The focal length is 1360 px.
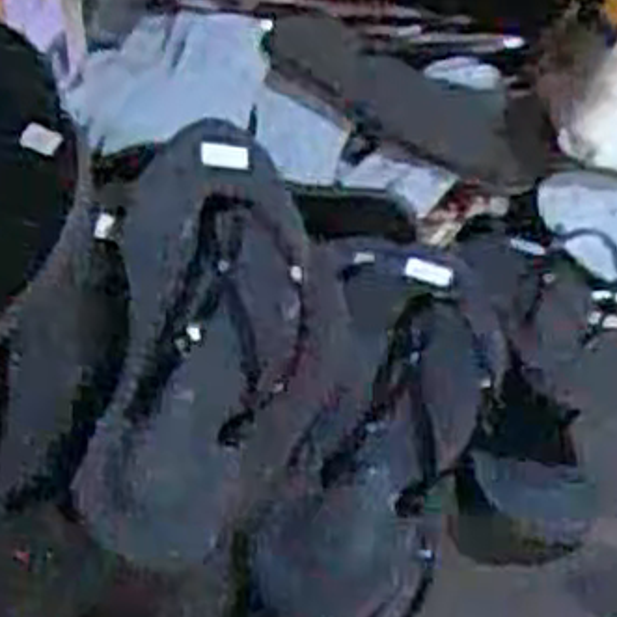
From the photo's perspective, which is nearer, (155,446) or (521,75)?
(155,446)

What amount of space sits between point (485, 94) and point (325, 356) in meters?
0.429

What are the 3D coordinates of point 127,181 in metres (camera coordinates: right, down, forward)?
(-0.096, -0.067, 0.727)

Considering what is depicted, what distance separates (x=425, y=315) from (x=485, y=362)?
4.4 centimetres

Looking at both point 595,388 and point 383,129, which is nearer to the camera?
point 595,388

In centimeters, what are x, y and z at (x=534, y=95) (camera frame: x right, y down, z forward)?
(16.5, -15.5, 102.0)

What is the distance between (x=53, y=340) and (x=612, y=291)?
15.62 inches

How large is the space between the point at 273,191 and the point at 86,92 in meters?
0.425

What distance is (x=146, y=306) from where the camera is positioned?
0.701m

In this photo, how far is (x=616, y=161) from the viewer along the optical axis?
3.264 feet

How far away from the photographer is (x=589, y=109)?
0.975m

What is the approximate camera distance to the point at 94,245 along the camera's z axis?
71.2cm

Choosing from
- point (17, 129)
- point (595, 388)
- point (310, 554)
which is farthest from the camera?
point (595, 388)

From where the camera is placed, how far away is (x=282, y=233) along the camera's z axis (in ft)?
2.341

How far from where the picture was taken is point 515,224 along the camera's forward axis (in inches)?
37.61

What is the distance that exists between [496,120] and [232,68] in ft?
0.725

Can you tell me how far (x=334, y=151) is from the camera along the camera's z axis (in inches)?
42.79

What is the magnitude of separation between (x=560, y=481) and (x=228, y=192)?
0.798ft

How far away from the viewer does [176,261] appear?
709 millimetres

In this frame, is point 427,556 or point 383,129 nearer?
point 427,556

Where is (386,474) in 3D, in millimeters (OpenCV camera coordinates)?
(38, 81, 663)

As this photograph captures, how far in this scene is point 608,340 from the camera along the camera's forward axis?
0.870 meters

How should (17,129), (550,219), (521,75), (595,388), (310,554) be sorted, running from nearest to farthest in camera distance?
(310,554), (17,129), (595,388), (550,219), (521,75)
